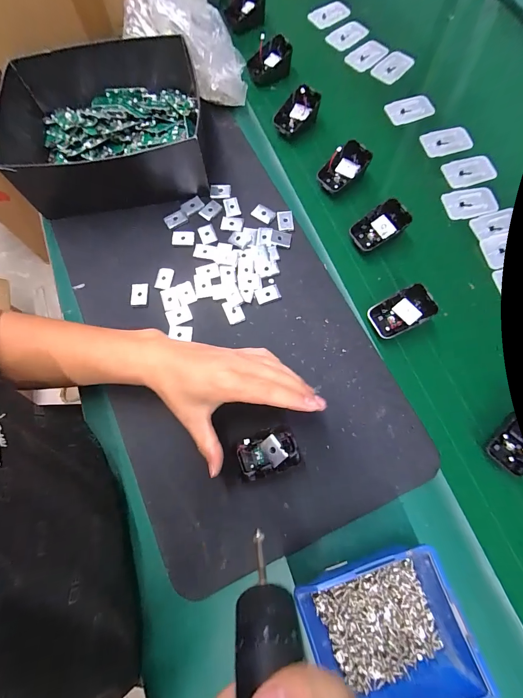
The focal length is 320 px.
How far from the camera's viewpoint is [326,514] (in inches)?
12.62

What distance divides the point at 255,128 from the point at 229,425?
43.4 cm

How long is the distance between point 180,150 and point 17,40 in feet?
1.356

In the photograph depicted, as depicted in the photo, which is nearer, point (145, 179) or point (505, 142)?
point (145, 179)

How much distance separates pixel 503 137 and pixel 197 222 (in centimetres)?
122.2

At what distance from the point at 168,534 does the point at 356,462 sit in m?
0.209

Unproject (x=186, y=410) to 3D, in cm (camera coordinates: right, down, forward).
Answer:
(-6.7, 5.6, 28.3)

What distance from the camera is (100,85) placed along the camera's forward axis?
46.8 centimetres

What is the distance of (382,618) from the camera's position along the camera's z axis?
0.929 feet

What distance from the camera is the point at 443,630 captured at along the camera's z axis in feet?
0.902

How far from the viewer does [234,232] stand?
1.371 ft

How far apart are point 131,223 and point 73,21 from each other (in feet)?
1.199

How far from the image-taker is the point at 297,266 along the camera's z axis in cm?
40.8

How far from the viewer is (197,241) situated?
0.419 meters

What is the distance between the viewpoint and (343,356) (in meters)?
0.370

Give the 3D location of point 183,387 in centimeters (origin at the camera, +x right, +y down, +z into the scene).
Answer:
(-6.8, 3.4, 27.6)

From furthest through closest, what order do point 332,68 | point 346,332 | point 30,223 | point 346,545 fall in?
point 30,223 > point 332,68 > point 346,332 > point 346,545

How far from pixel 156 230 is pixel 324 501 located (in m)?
0.392

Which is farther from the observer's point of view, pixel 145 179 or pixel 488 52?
pixel 488 52

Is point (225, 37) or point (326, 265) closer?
point (326, 265)

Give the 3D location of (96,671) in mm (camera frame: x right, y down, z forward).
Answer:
(-113, 220, 213)

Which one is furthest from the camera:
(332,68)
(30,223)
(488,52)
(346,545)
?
(30,223)

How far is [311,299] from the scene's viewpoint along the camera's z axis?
1.294 ft
